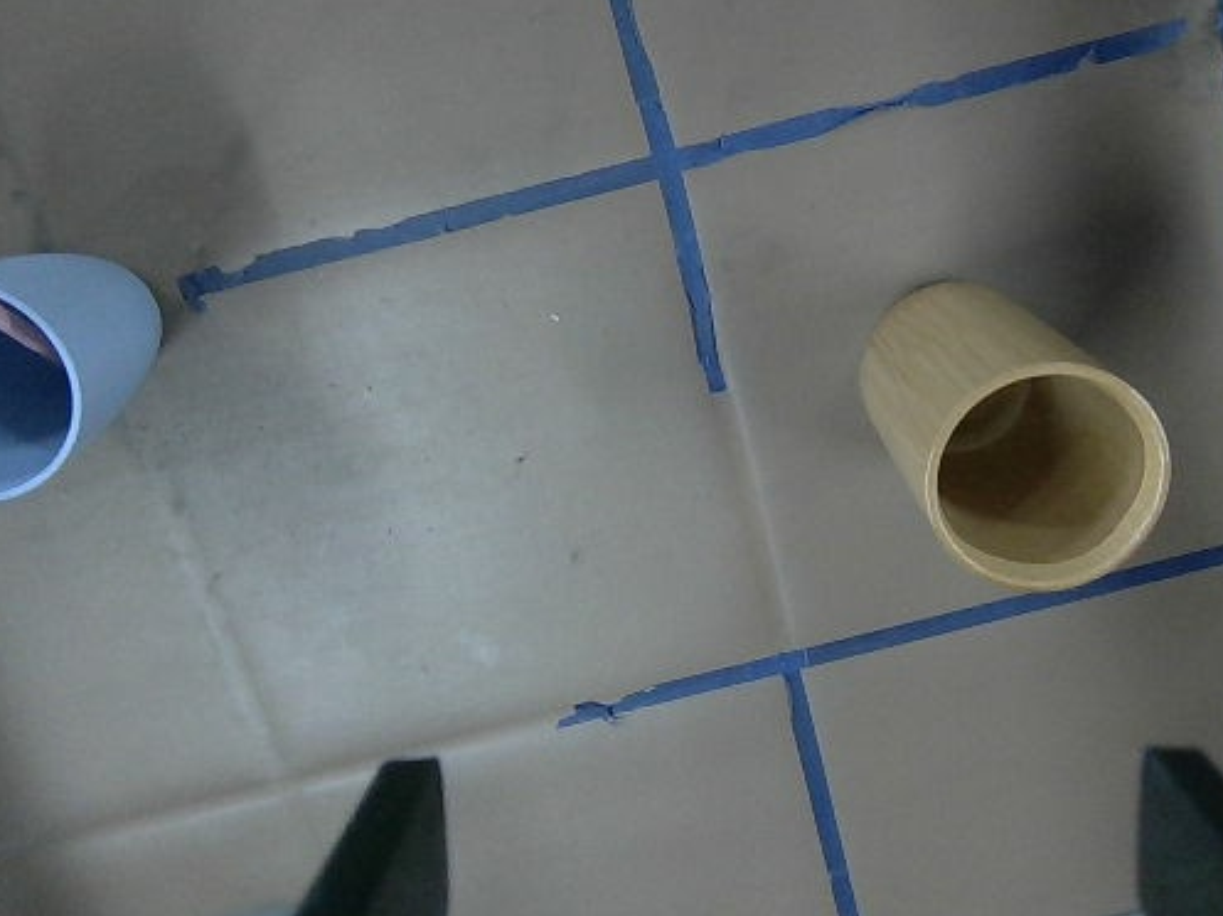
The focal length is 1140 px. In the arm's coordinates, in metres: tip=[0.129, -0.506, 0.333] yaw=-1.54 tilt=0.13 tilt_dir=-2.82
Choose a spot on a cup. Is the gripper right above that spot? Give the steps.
Cup: pixel (20, 380)
Going straight down, the gripper lands at: (701, 335)
Gap right in the picture ≈ -0.269 m
Gap up in the picture ≈ -0.006 m
Picture right, in the arm's axes = (cos(yaw), sin(yaw)) = (cos(-1.54), sin(-1.54)) = (0.031, -1.000)
Picture up, in the arm's axes = (-sin(yaw), cos(yaw)) = (1.000, 0.031)
Move = gap right · picture right + gap up · picture up = -0.269 · (0.031, -1.000) + (-0.006) · (1.000, 0.031) = (-0.014, 0.269) m
Goal = tip + move = (0.129, -0.506) + (-0.014, 0.269) = (0.115, -0.237) m
Length of the move = √((-0.014)² + 0.269²) = 0.269 m
Lined up (within 0.02 m)? 0.269 ≥ 0.02, so no
